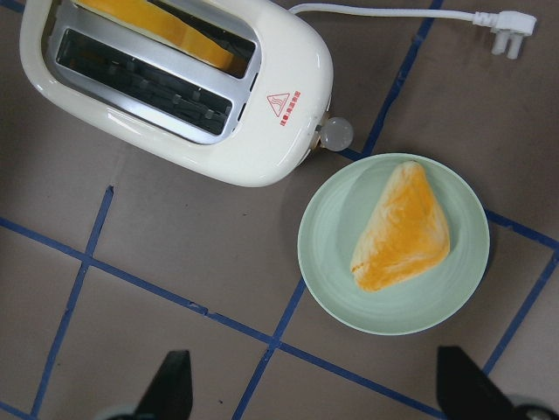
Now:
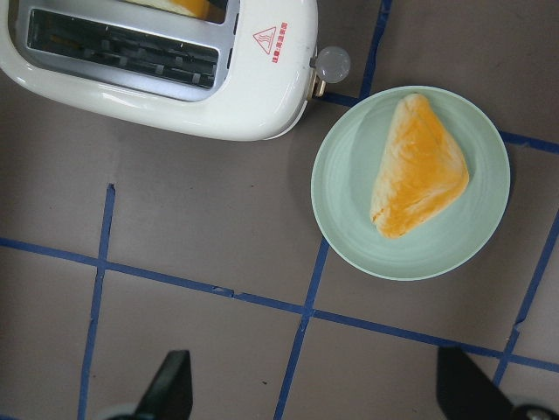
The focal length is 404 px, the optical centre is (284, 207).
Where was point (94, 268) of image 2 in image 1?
[79, 262]
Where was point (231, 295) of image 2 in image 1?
[205, 313]
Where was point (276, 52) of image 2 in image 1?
[285, 117]
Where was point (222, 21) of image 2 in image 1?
[241, 76]
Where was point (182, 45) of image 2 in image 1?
[200, 89]
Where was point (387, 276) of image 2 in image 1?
[355, 325]
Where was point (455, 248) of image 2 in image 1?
[425, 311]
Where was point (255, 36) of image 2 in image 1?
[269, 97]
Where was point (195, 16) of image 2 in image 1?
[217, 66]
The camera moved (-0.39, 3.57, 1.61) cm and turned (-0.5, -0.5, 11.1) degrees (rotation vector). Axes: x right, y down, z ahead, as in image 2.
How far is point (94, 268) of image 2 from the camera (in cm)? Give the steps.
Match in image 1: (79, 262)
Lens distortion: small
With the camera's turn undone = (79, 262) rotated by (0.5, 0.5, -11.1) degrees = (98, 296)
Shift in y = 296 - 268 = 28 px
Pixels from centre = 296 - 207 = 89 px
Depth = (focal length * move down - pixels from centre * move ahead) / shift = (404 * 3.57 - 89 * 1.61) / 28 = (1442.28 - 143.29) / 28 = 1298.99 / 28 = 46.4 cm
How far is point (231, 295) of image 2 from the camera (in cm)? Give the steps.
Match in image 1: (205, 313)
Lens distortion: small
With the camera's turn undone = (205, 313) rotated by (0.5, 0.5, -11.1) degrees = (230, 322)
Shift in y = 322 - 295 = 27 px
Pixels from centre = 322 - 207 = 115 px
Depth = (focal length * move down - pixels from centre * move ahead) / shift = (404 * 3.57 - 115 * 1.61) / 27 = (1442.28 - 185.15) / 27 = 1257.13 / 27 = 46.6 cm
